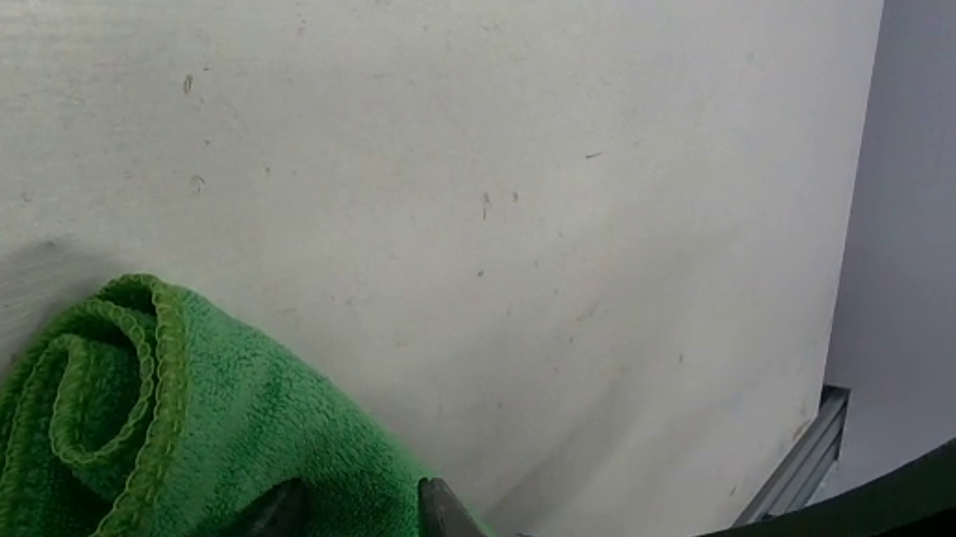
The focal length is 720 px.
Question: Find the left/right offset of the green towel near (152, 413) relative to the tips of the gripper. I need it in meters. No need to be exact.
Answer: left: 0.03 m

